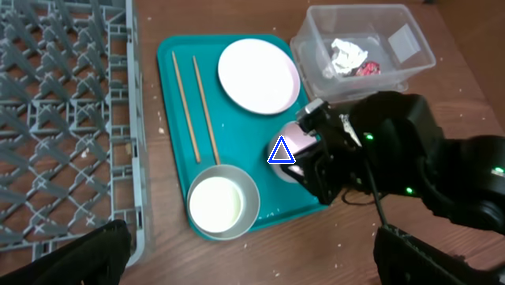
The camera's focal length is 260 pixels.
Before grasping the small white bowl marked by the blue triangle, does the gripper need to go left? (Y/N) N
